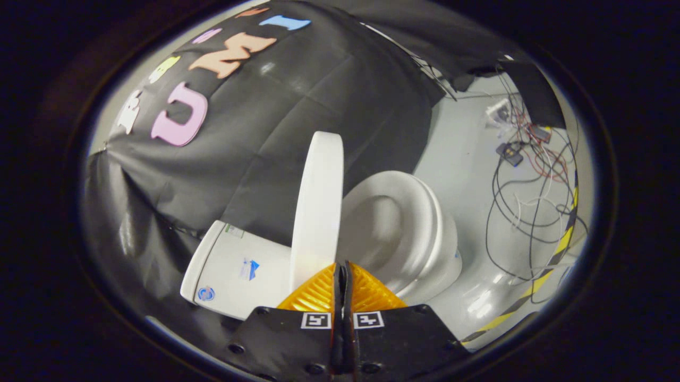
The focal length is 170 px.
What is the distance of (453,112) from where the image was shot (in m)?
0.843

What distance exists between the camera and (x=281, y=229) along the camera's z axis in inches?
28.36

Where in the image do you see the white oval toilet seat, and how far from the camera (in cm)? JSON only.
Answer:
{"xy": [420, 212], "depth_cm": 23.8}

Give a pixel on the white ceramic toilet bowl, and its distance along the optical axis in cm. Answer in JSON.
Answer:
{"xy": [443, 266], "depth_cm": 21.6}

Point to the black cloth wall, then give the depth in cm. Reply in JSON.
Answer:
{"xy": [319, 79], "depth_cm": 53.7}

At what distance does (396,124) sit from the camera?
28.77 inches

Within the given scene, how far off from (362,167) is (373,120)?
0.249 meters

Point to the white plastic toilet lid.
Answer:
(319,206)

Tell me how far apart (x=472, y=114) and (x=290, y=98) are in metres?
0.988

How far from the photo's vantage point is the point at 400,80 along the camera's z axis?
66.4 centimetres

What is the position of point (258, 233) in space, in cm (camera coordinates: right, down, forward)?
(-38.3, 18.0, 69.3)

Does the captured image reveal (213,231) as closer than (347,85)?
Yes

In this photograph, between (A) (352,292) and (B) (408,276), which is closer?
(A) (352,292)

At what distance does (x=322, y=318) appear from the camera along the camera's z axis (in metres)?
0.065

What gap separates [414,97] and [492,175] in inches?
23.84

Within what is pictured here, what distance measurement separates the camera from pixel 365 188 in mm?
383

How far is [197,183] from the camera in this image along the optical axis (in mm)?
528

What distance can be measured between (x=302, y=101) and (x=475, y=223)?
2.778 feet

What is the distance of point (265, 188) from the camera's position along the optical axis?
640 millimetres

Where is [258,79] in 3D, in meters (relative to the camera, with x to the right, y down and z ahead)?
(-0.336, -0.531, 0.456)

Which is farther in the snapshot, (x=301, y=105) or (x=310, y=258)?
(x=301, y=105)

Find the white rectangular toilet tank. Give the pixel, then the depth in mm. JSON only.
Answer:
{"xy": [237, 266], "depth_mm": 341}

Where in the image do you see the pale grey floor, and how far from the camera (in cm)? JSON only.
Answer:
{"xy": [462, 158], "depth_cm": 68.7}
